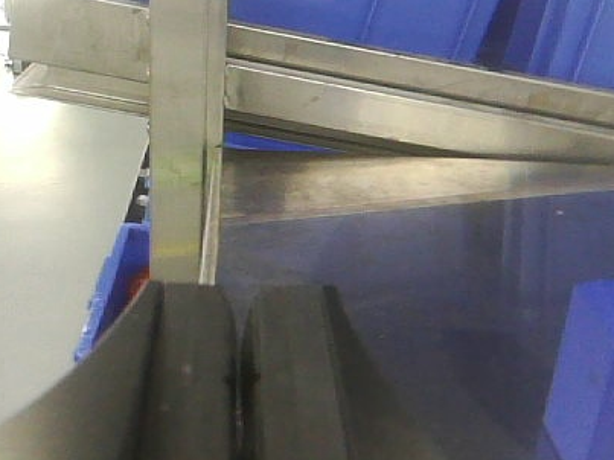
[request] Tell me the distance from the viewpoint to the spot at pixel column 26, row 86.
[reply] Estimated at 647 mm.
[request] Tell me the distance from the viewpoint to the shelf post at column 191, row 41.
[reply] Estimated at 575 mm.
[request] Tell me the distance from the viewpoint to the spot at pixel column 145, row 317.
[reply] Estimated at 104 mm.
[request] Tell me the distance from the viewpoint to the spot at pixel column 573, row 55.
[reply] Estimated at 728 mm.
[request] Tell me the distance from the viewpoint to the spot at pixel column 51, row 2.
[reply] Estimated at 593 mm.
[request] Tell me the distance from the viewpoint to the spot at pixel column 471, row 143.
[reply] Estimated at 675 mm.
